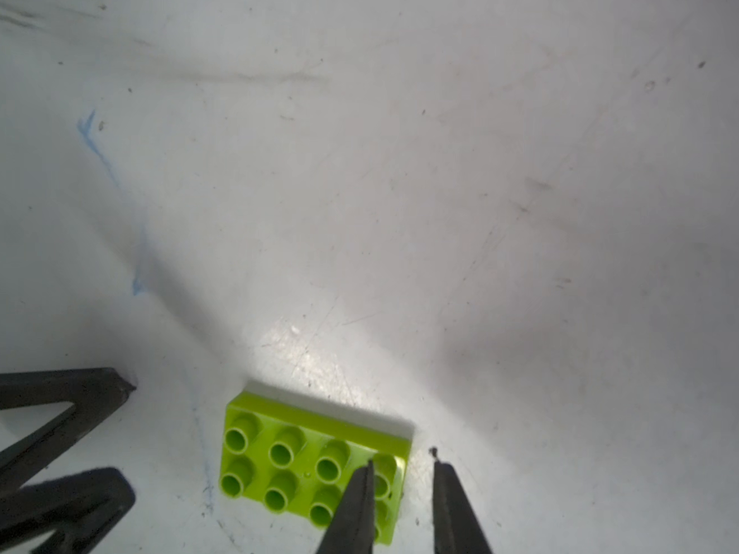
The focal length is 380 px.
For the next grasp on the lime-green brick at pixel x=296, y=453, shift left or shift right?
left

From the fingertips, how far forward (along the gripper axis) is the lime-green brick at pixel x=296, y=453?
roughly 2.2 cm

